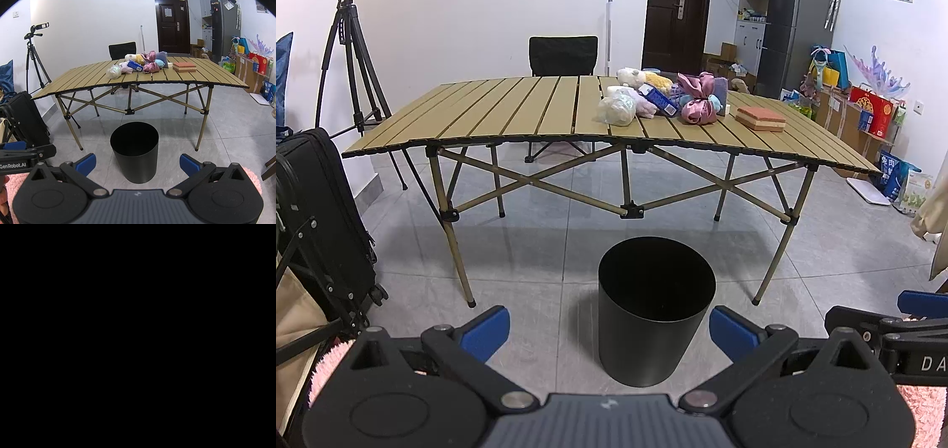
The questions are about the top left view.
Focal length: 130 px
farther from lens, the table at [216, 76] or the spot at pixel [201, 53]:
The spot at pixel [201, 53].
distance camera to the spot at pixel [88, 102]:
63cm.
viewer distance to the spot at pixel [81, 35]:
169cm.
